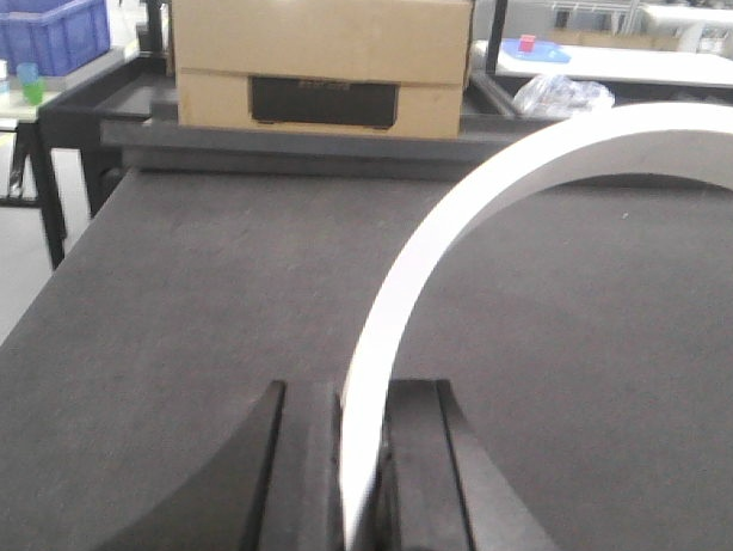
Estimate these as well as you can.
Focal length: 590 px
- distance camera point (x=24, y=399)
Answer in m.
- 0.523 m
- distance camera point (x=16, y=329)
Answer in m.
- 0.602 m
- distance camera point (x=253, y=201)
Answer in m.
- 0.889 m
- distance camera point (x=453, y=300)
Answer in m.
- 0.703 m
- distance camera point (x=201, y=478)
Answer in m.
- 0.084 m
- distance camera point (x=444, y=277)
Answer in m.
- 0.744 m
